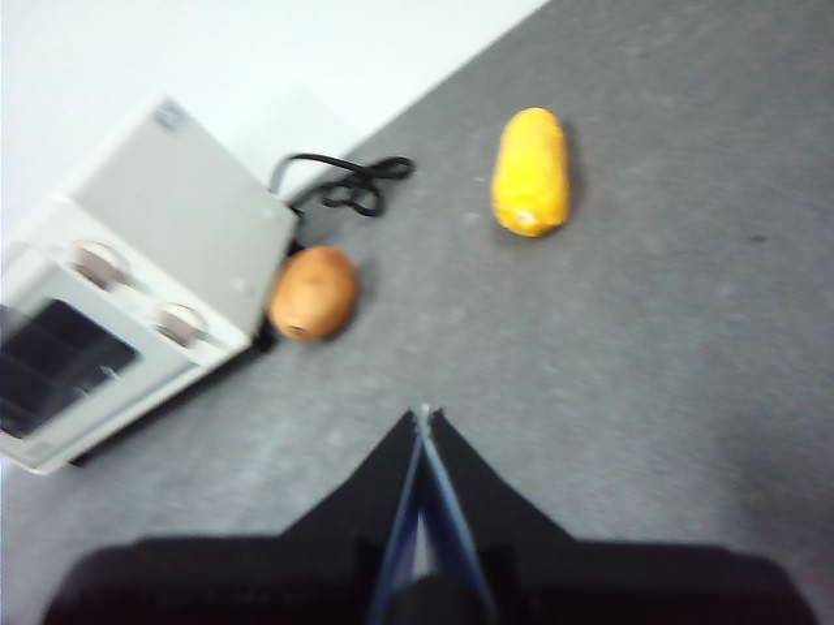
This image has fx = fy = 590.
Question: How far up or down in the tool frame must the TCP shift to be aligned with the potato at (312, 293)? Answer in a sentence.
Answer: You'd move 80 mm down.

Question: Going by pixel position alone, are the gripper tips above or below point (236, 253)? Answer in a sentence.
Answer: The gripper tips appear below point (236, 253) in the picture.

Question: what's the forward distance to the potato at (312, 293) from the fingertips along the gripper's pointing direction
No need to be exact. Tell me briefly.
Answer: Roughly 313 mm ahead of the tips.

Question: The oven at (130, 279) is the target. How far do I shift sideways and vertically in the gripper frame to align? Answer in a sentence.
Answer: Move the gripper 235 mm left and 74 mm down.

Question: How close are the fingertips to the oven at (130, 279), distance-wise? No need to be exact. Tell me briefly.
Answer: 414 mm in a straight line.

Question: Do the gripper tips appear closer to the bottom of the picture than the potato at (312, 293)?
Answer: Yes.

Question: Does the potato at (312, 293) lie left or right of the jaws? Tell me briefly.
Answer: Left, that's it.

